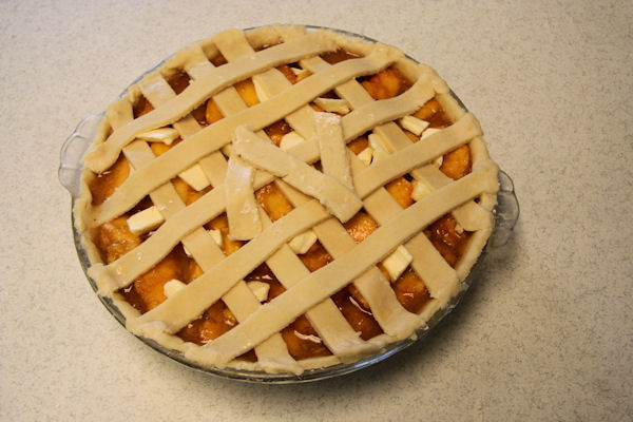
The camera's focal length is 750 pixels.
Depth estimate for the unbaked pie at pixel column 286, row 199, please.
It's roughly 42.5 cm from the lens.
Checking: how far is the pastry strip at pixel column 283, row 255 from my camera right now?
Roughly 41.2 cm from the viewpoint.
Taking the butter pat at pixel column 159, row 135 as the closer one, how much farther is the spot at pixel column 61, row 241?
That's about 8.0 cm.
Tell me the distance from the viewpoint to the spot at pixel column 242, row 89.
Maybe 46.5 cm.
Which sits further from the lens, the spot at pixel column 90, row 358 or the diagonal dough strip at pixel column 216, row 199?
My answer is the spot at pixel column 90, row 358.
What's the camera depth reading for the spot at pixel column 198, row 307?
I'd estimate 40.5 cm.
